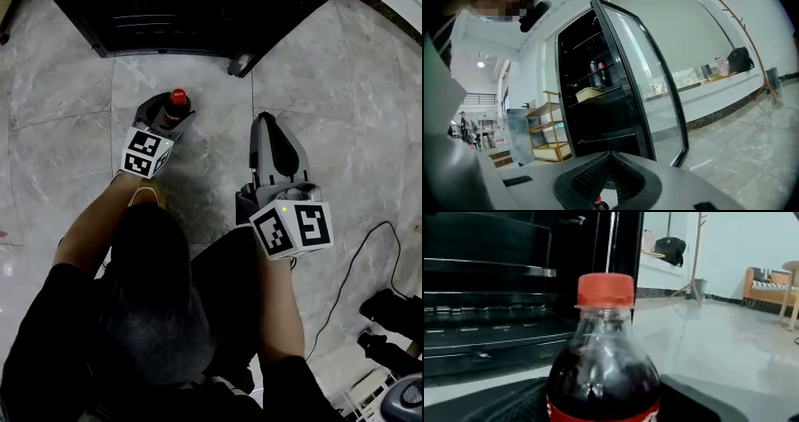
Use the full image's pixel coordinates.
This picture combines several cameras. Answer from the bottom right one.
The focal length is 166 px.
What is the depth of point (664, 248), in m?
1.759
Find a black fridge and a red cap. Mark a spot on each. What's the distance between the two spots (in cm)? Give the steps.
Black fridge: at (474, 216), depth ≈ 27.7 cm
Red cap: at (607, 289), depth ≈ 10.3 cm
Difference in the image plane ≈ 31.8 cm
Depth difference = 27.7 − 10.3 = 17.4 cm
Straight-line distance = √(difference in the image plane² + depth difference²) = √(31.8² + 17.4²) = 36.2 cm
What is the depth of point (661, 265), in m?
1.635
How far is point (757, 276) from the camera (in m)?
2.090
